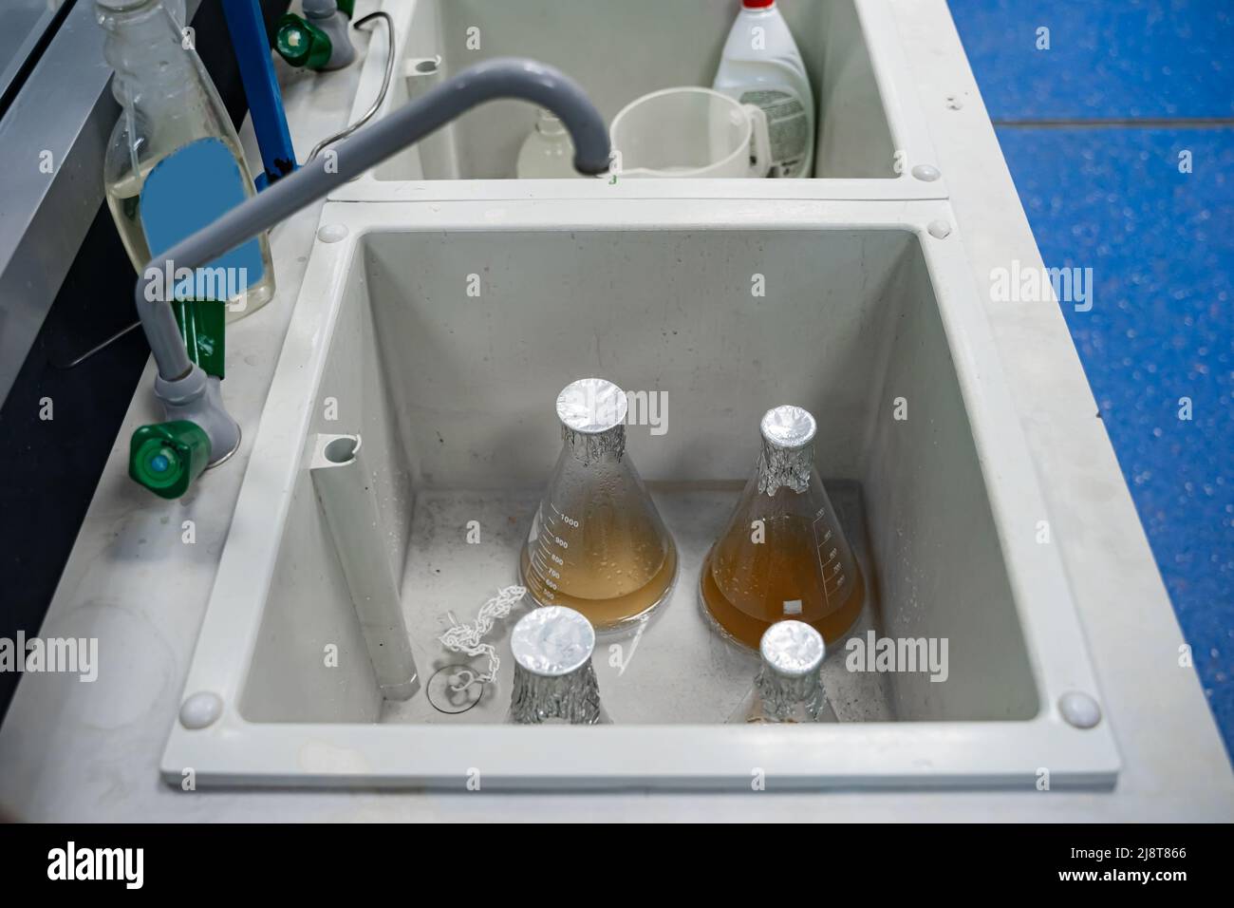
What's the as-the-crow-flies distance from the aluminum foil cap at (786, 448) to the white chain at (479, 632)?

11.2in.

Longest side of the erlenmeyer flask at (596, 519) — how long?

7.2in.

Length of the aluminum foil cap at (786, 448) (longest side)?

2.5in.

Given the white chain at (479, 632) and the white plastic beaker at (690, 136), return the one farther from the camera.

The white plastic beaker.

